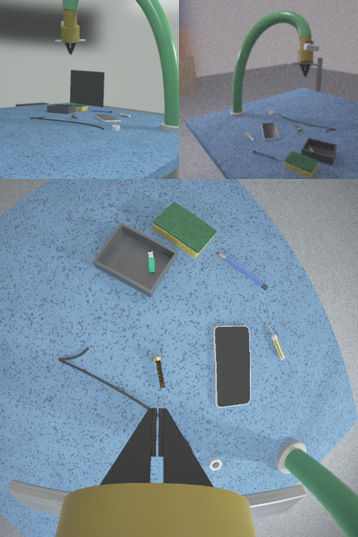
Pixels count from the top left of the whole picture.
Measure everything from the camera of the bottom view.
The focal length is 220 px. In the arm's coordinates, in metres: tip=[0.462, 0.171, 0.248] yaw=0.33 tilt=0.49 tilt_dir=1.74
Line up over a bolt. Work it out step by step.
Bolt: pixel (159, 370)
Spot straight below the gripper: (145, 364)
Offset right in the image ≈ 0.026 m
Offset up in the image ≈ -0.009 m
Image right, in the arm's axes = (cos(yaw), sin(yaw)) = (cos(0.33), sin(0.33)) = (0.946, 0.324)
Image up, in the arm's axes = (-sin(yaw), cos(yaw)) = (-0.324, 0.946)
Move = offset right × image right + offset up × image up = 0.026 × (0.946, 0.324) + (-0.009) × (-0.324, 0.946) = (0.028, 0.000) m
Goal = tip + move = (0.462, 0.171) + (0.028, 0.000) = (0.490, 0.171) m
Length of the move = √(0.028² + 0.000²) = 0.028 m
Lined up before the move (within 0.02 m)? 0.028 ≥ 0.02, so no
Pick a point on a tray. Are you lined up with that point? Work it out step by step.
Tray: pixel (134, 259)
Spot straight below the gripper: (145, 364)
Offset right in the image ≈ -0.023 m
Offset up in the image ≈ 0.197 m
Image right, in the arm's axes = (cos(yaw), sin(yaw)) = (cos(0.33), sin(0.33)) = (0.946, 0.324)
Image up, in the arm's axes = (-sin(yaw), cos(yaw)) = (-0.324, 0.946)
Move = offset right × image right + offset up × image up = -0.023 × (0.946, 0.324) + 0.197 × (-0.324, 0.946) = (-0.086, 0.179) m
Goal = tip + move = (0.462, 0.171) + (-0.086, 0.179) = (0.376, 0.350) m
Length of the move = √((-0.086)² + 0.179²) = 0.199 m
Lined up (within 0.02 m)? 0.199 ≥ 0.02, so no
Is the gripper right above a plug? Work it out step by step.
Plug: pixel (151, 263)
Spot straight below the gripper: (145, 364)
Offset right in the image ≈ 0.007 m
Offset up in the image ≈ 0.185 m
Image right, in the arm's axes = (cos(yaw), sin(yaw)) = (cos(0.33), sin(0.33)) = (0.946, 0.324)
Image up, in the arm's axes = (-sin(yaw), cos(yaw)) = (-0.324, 0.946)
Move = offset right × image right + offset up × image up = 0.007 × (0.946, 0.324) + 0.185 × (-0.324, 0.946) = (-0.053, 0.177) m
Goal = tip + move = (0.462, 0.171) + (-0.053, 0.177) = (0.409, 0.348) m
Length of the move = √((-0.053)² + 0.177²) = 0.185 m
Lined up (within 0.02 m)? 0.185 ≥ 0.02, so no
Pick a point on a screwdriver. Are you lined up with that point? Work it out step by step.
Screwdriver: pixel (276, 343)
Spot straight below the gripper: (145, 364)
Offset right in the image ≈ 0.265 m
Offset up in the image ≈ 0.049 m
Image right, in the arm's axes = (cos(yaw), sin(yaw)) = (cos(0.33), sin(0.33)) = (0.946, 0.324)
Image up, in the arm's axes = (-sin(yaw), cos(yaw)) = (-0.324, 0.946)
Move = offset right × image right + offset up × image up = 0.265 × (0.946, 0.324) + 0.049 × (-0.324, 0.946) = (0.235, 0.132) m
Goal = tip + move = (0.462, 0.171) + (0.235, 0.132) = (0.697, 0.303) m
Length of the move = √(0.235² + 0.132²) = 0.270 m
Lined up (within 0.02 m)? 0.270 ≥ 0.02, so no
